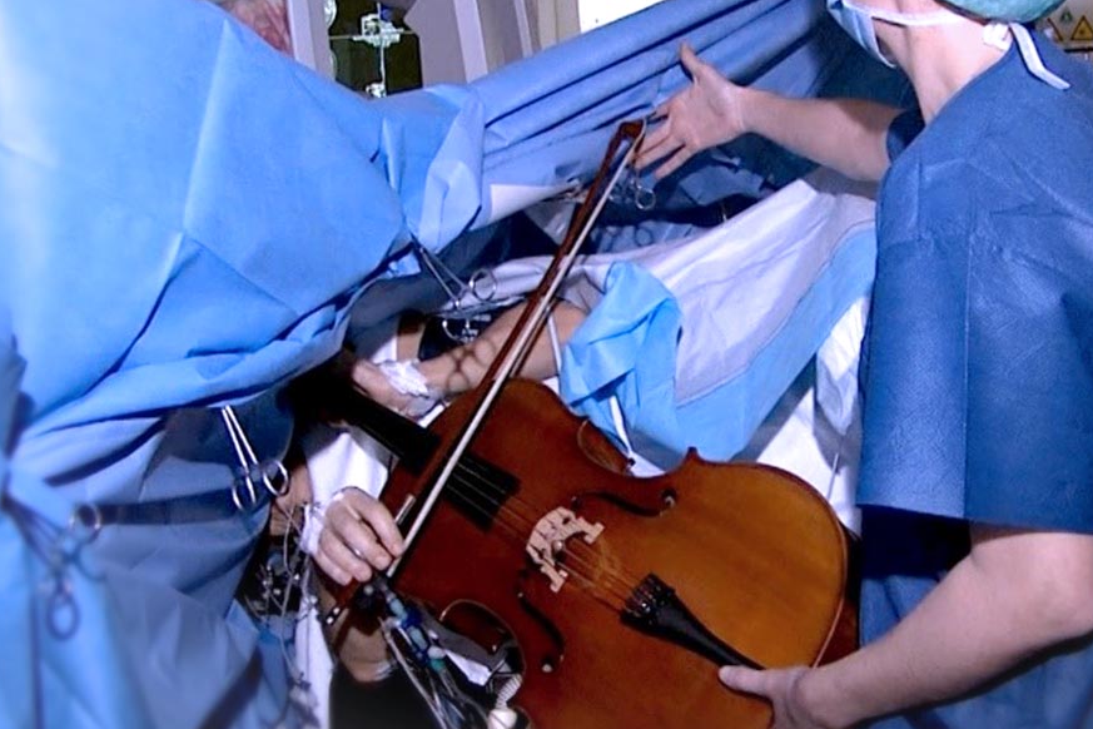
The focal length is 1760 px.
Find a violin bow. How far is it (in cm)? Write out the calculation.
Location: (512, 350)
Endpoints: (336, 638), (641, 120)
Span in pixels = sqrt((641 - 336)^2 + (638 - 120)^2) = 601 px
Actual span ≈ 64.3 cm
Depth = focal length * actual span / span in pixels = 1760 * 64.3 / 601 = 188.3 cm
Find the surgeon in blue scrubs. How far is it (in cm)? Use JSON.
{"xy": [989, 336], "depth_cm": 141.1}
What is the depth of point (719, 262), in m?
2.07
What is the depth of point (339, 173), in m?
1.54
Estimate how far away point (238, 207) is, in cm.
143.5
